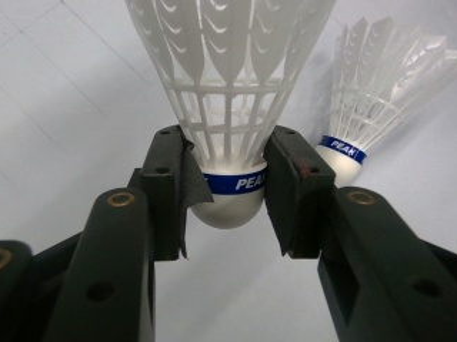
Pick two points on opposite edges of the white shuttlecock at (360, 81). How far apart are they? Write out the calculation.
Physical span ≈ 4.7 cm
Endpoints: (336, 57), (401, 121)
Span in the image = √((401 − 336)² + (121 − 57)²) = 91 px
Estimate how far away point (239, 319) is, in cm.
16.1
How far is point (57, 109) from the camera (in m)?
0.172
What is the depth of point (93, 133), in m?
0.171
